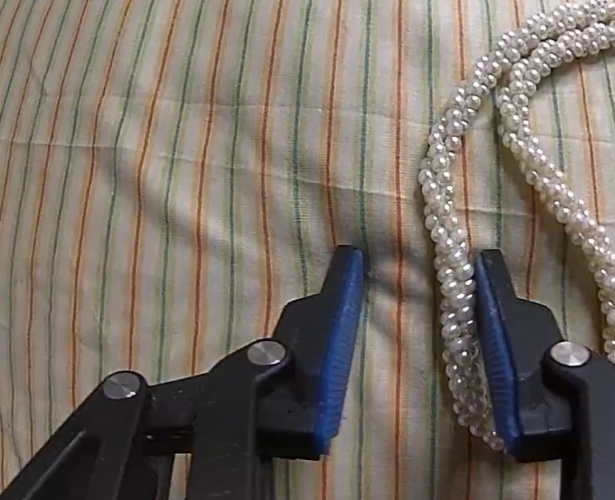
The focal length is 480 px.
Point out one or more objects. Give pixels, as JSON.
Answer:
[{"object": "twisted white pearl necklace", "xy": [519, 84]}]

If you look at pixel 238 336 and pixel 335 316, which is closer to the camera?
pixel 335 316

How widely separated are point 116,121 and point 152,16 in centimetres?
3.8

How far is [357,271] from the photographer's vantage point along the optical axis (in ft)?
0.371

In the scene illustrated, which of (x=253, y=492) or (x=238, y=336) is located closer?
(x=253, y=492)

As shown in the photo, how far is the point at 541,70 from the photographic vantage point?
11.7cm

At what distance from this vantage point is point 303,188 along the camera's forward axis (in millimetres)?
126

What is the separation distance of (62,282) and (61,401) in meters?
0.036

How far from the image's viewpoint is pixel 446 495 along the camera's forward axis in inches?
4.41

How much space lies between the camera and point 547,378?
75 mm

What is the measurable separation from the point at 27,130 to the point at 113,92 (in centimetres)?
3.7

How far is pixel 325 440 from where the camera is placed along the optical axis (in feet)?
0.250

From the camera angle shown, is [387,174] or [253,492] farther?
[387,174]

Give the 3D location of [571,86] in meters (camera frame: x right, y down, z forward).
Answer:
(0.076, -0.046, 0.118)

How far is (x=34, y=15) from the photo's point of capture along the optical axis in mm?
150

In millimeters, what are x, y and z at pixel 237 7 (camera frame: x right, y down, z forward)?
(-25, -74, 137)

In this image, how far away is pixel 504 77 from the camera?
0.121 metres

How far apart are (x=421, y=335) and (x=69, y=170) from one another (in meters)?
0.113
